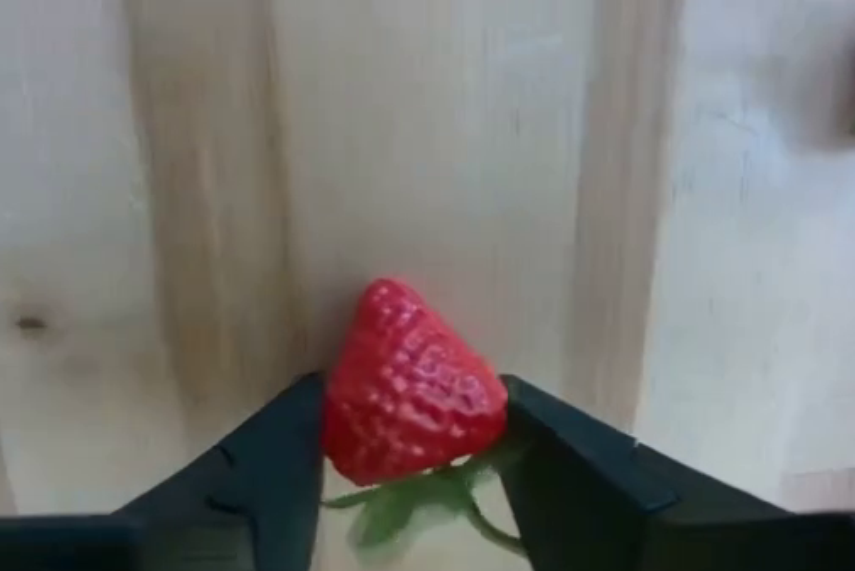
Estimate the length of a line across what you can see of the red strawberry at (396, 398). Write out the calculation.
True span ≈ 2.9 cm
Opposite edges: (334, 461), (458, 337)
Span in pixels = √((458 − 334)² + (461 − 337)²) = 175 px
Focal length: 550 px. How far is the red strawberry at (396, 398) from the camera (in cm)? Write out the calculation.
Distance from the camera = focal length × true span ÷ span in pixels = 550 × 2.9 ÷ 175 = 9.1 cm
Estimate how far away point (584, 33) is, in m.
0.098
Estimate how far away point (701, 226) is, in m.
0.112
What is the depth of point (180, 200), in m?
0.093
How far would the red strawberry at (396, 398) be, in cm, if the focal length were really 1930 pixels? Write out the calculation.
Distance from the camera = focal length × true span ÷ span in pixels = 1930 × 2.9 ÷ 175 = 32.0 cm
